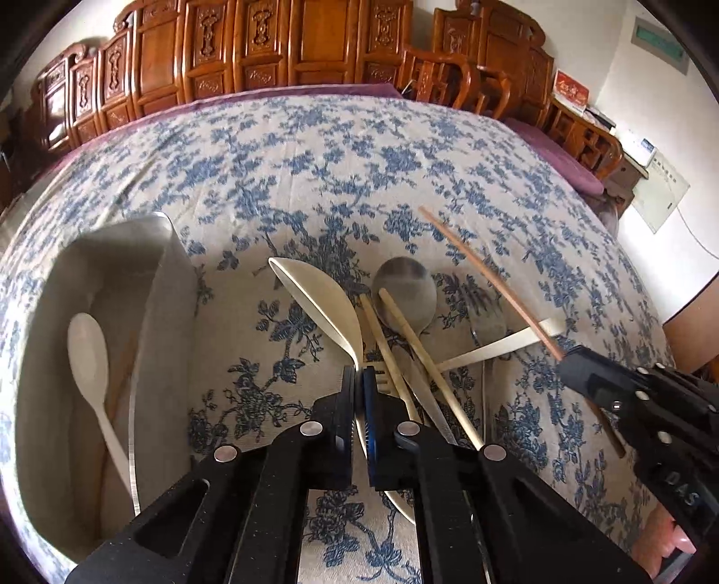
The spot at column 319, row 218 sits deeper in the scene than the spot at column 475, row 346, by 5cm.
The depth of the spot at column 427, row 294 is 18cm.
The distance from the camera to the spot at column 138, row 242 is 14cm.
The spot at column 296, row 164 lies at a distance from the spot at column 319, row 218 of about 10cm.
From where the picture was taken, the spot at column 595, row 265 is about 25cm away.
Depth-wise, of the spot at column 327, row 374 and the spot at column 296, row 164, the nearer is the spot at column 327, row 374.
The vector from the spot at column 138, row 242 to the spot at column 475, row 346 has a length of 24cm.
